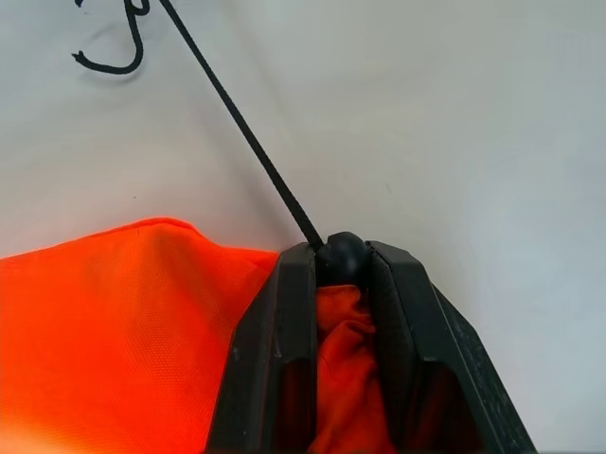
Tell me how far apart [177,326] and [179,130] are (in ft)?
0.20

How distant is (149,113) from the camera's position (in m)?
0.12

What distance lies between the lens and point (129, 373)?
0.283 feet

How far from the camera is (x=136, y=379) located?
0.09m

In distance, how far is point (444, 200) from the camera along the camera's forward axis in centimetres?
10.6

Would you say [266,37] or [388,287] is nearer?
[388,287]

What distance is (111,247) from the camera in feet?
0.32

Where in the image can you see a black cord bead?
(341,253)

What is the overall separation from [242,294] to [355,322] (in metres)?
0.03

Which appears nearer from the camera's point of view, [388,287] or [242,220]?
[388,287]

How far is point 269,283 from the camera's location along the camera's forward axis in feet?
0.25

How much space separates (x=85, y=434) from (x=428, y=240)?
0.315 ft

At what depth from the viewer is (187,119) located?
119mm

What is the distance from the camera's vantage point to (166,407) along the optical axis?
0.271 feet

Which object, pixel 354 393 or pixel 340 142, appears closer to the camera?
pixel 354 393

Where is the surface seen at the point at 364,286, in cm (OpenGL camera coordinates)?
(1.4, -1.4, -8.9)

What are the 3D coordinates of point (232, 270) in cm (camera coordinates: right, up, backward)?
(-1.8, -1.1, -9.7)
